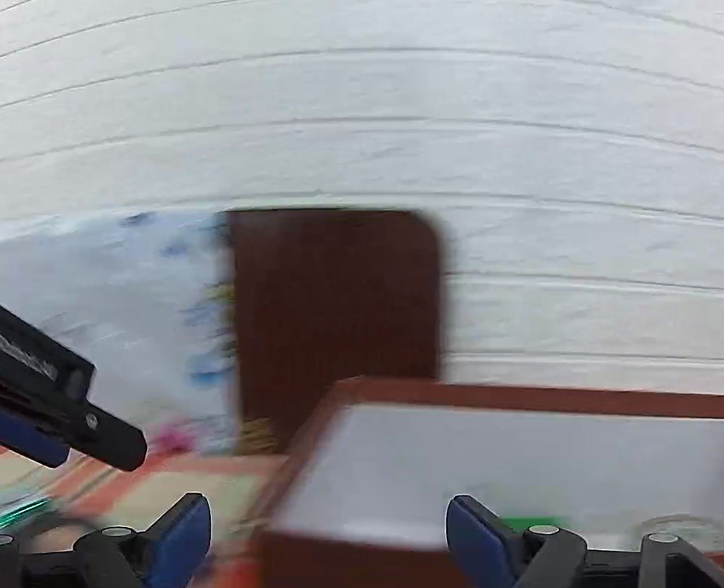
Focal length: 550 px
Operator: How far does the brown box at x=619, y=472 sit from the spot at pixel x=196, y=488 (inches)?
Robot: 13.0
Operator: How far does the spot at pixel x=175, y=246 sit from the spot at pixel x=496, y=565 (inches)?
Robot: 17.5
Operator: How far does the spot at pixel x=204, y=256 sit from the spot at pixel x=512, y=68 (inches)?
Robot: 13.3
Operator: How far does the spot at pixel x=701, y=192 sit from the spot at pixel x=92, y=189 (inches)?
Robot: 24.3
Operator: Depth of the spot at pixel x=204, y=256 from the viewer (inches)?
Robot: 19.0
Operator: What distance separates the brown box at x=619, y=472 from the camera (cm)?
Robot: 30.0
